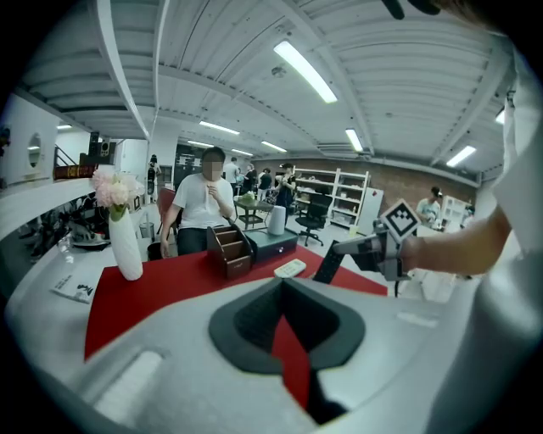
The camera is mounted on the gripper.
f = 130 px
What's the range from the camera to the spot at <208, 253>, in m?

0.43 m.

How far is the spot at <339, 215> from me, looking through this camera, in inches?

163 in.

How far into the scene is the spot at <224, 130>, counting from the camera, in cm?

312 cm.

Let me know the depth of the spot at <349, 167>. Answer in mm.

4175 mm.

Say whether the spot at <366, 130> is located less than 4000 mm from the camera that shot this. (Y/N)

Y.

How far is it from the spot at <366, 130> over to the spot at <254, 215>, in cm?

315 cm.

